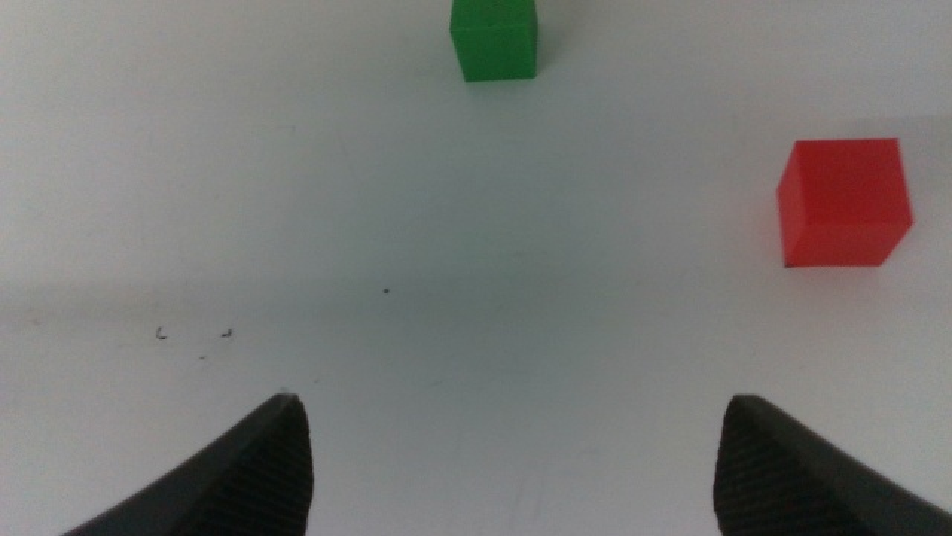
In image pixels, stepping by dx = x of the green cube at (x=494, y=24) minus x of the red cube at (x=841, y=192) moves you which way, left or right?
(A) left
(B) right
A
Swiping on a touchscreen showing this image from the red cube at (x=841, y=192) straight over to the green cube at (x=494, y=24), would the swipe go right or left?
(A) right
(B) left
B
